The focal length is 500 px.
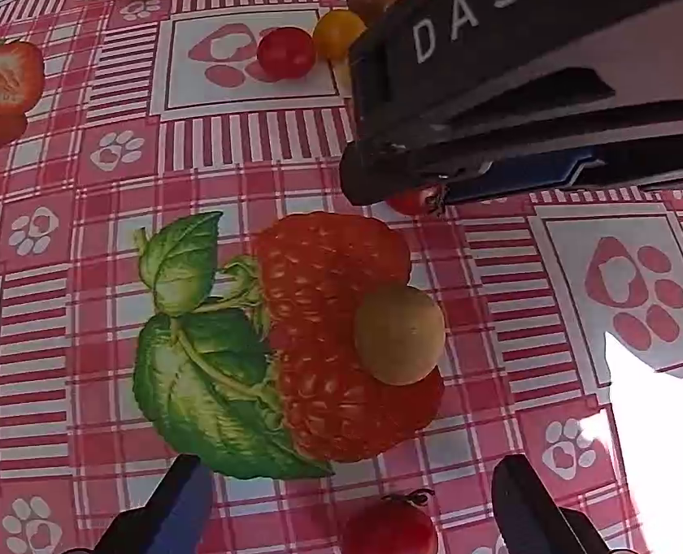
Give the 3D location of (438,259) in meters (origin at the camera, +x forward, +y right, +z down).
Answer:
(0.154, 0.030, -0.006)

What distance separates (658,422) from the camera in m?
0.138

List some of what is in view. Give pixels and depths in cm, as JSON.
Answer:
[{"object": "green-brown fruit", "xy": [398, 335], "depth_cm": 12.2}, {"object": "red cherry tomato", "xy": [389, 544], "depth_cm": 10.0}]

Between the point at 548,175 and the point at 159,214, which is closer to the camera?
the point at 548,175

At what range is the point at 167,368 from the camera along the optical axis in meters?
0.130

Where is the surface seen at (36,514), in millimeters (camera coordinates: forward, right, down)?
(107, -85, 62)

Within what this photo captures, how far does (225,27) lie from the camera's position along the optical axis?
0.196 meters

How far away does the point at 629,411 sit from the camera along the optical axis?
13.9 centimetres

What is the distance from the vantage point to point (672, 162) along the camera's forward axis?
10.6cm

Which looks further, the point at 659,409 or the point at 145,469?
the point at 659,409

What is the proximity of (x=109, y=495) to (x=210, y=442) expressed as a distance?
3.2cm

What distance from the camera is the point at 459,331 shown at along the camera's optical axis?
14.4cm

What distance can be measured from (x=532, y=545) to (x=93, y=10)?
10.61 inches

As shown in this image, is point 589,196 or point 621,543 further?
point 589,196

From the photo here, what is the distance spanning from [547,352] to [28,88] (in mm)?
225

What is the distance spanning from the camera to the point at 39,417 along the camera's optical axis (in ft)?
0.392

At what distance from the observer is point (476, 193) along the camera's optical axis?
14.9 cm

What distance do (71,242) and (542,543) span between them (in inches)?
6.03
